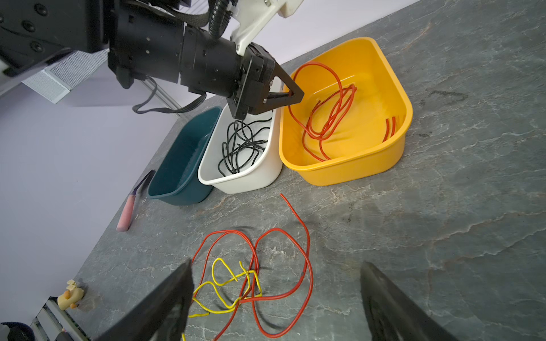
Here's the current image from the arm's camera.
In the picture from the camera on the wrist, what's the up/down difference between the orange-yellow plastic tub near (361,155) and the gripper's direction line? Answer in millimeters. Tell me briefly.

Estimate: 4 mm up.

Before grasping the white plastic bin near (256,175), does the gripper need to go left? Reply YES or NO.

YES.

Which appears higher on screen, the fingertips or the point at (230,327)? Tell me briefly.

The fingertips are higher in the image.

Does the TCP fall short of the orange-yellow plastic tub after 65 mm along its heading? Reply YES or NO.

YES.

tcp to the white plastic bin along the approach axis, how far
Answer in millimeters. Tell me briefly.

Estimated 202 mm.

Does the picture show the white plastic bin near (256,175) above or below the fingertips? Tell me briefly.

The white plastic bin near (256,175) appears above the fingertips in the picture.

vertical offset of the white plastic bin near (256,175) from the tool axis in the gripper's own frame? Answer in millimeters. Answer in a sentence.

It's 64 mm down in the gripper's frame.

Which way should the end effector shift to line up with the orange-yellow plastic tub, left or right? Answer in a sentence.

For the orange-yellow plastic tub, it's right.

